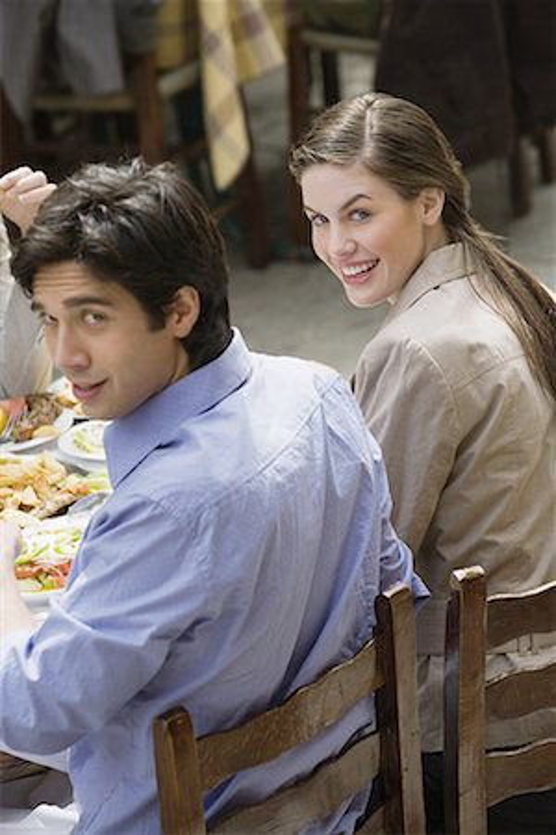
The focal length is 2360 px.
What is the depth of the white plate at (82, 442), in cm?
360.8
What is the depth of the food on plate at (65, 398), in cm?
385.6
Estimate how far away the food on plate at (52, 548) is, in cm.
313.2
